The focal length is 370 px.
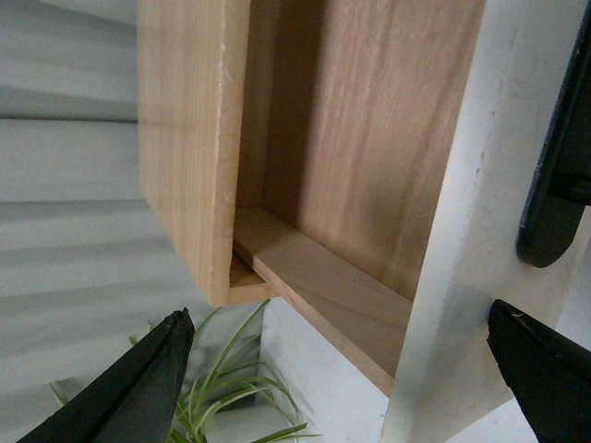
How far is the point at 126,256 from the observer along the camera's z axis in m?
0.497

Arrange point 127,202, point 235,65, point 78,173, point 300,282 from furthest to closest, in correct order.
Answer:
point 127,202 → point 78,173 → point 300,282 → point 235,65

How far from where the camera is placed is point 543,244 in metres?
0.094

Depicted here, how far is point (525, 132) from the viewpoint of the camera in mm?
78

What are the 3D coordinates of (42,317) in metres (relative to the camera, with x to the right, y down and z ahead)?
(-0.330, 0.118, 0.475)

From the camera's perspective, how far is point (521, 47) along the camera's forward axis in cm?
6.9

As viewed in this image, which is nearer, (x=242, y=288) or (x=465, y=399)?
(x=465, y=399)

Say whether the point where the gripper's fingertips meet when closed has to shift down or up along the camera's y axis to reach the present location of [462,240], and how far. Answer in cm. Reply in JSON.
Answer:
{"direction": "up", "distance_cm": 1.8}

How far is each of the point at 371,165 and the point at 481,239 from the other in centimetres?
12.7

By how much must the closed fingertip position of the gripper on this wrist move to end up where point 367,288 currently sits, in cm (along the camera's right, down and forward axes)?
(2.9, 1.1, 9.3)

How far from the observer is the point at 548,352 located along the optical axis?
77 mm

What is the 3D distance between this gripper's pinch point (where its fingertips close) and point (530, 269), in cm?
5.8

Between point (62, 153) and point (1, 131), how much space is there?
2.22 inches

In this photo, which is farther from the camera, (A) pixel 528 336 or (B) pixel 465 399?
(B) pixel 465 399

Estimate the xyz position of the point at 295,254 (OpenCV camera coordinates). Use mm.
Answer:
(0, 17, 229)

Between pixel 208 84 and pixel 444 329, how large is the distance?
152mm

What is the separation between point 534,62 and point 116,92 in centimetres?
44.6

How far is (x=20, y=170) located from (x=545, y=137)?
47.2cm

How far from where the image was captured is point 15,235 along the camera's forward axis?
42.5 cm

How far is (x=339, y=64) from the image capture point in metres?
0.223

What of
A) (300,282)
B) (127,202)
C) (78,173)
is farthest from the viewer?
(127,202)

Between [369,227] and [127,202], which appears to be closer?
[369,227]

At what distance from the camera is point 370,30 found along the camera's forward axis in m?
0.200

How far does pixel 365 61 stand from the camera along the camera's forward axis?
205 mm

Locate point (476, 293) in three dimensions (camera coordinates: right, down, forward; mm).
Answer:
(44, 16, 90)

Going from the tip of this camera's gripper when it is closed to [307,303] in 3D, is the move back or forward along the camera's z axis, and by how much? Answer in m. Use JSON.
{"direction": "forward", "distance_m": 0.071}

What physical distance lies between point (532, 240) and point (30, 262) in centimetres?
51.4
